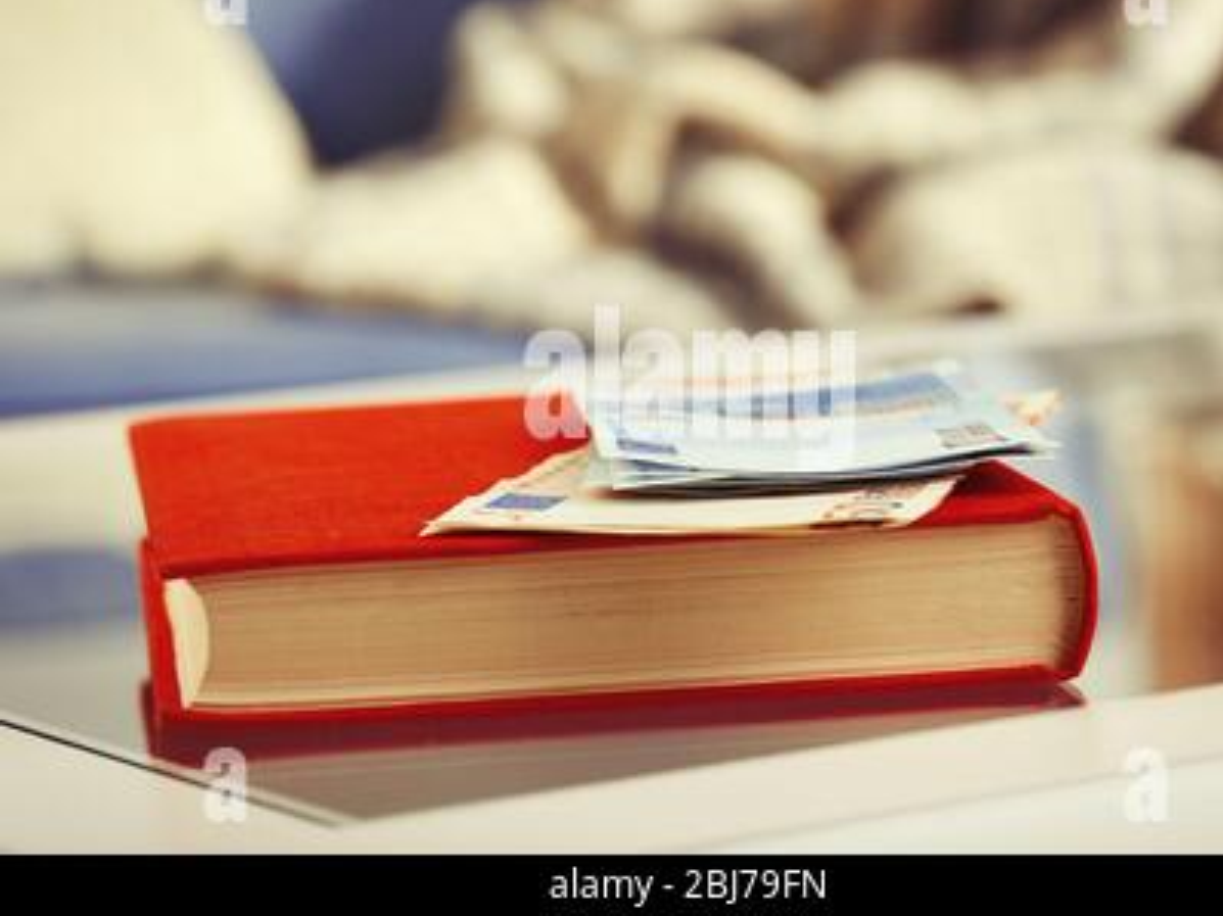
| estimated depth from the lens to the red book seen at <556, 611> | 33 in. |
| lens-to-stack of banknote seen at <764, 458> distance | 34 in. |
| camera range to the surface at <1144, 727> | 32 in. |
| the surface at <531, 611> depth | 33 in. |
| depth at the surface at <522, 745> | 32 in. |
